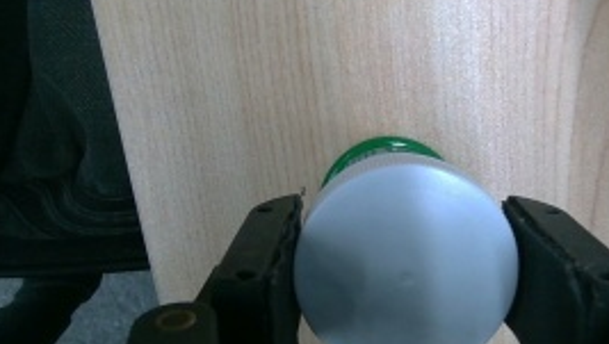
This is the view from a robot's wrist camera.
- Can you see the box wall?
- No.
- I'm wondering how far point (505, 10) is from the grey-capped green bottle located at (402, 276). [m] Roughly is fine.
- 0.08 m.
